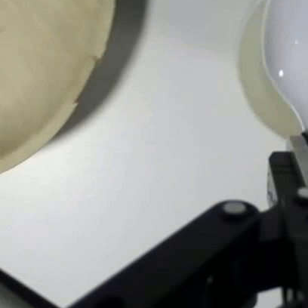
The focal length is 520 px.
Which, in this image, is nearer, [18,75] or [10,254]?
[18,75]

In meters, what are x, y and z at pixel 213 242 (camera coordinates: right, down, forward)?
(0.013, 0.018, 0.109)

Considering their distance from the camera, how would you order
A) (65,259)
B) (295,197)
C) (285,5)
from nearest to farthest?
(295,197)
(285,5)
(65,259)

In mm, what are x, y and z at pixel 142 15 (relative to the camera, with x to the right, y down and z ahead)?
(-7, -84, 311)

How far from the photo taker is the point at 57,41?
12.96 inches

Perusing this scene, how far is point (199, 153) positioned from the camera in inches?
12.88

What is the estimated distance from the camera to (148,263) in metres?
0.104

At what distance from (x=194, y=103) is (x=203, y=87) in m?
0.012

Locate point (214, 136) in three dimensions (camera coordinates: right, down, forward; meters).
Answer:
(0.038, -0.011, 0.321)

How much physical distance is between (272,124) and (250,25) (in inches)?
1.68

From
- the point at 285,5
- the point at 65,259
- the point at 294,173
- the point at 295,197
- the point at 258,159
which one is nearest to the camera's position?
the point at 295,197

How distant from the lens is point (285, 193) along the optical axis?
0.127m

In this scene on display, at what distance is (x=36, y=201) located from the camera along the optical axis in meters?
0.372

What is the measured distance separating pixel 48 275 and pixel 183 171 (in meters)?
0.130

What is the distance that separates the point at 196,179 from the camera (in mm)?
333

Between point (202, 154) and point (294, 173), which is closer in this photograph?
point (294, 173)

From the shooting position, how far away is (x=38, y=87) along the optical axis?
340 mm

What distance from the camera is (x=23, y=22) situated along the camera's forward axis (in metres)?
0.332

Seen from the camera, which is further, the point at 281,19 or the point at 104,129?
the point at 104,129

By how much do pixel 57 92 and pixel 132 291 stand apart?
250 mm

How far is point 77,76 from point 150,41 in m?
0.048

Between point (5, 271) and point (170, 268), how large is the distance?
0.332 metres

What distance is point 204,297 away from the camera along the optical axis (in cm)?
10.6
